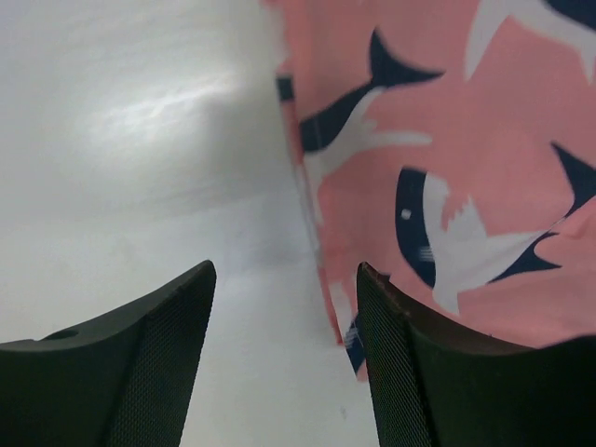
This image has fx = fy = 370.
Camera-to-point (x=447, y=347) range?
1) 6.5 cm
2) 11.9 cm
1)
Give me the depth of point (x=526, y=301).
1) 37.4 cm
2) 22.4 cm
2)
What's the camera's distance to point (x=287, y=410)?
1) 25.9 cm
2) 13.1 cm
1)
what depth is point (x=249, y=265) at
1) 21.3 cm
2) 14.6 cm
1)
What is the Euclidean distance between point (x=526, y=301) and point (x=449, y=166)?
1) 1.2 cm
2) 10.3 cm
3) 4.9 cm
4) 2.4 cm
2)
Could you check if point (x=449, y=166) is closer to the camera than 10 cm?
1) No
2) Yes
1)
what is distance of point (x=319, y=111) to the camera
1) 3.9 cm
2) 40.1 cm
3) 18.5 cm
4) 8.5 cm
3)
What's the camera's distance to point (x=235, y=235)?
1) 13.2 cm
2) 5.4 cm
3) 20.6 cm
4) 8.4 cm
3)
